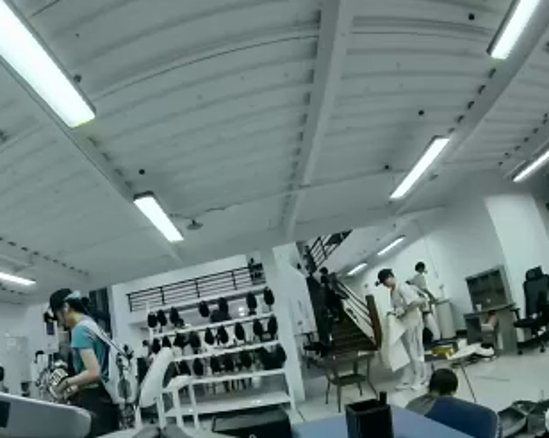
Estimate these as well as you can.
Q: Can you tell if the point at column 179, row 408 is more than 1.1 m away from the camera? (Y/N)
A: Y
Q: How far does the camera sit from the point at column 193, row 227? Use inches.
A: Somewhere near 119.3 in.
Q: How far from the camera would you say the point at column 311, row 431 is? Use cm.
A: The camera is 71.2 cm from the point at column 311, row 431.
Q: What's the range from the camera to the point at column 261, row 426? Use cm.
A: I'd say 65.1 cm.
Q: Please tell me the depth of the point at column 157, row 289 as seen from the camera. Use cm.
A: That's 448.9 cm.
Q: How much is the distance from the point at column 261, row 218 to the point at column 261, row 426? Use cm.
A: Best guess: 362.5 cm.
